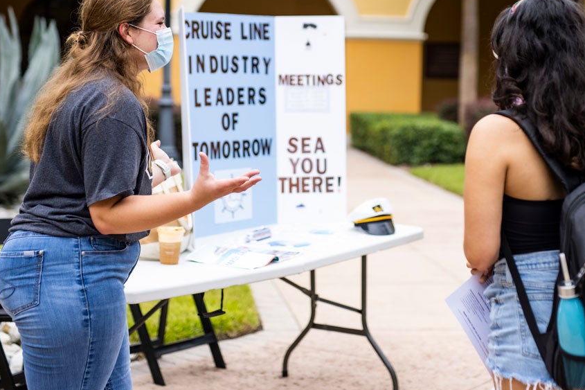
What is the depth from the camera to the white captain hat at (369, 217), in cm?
394.7
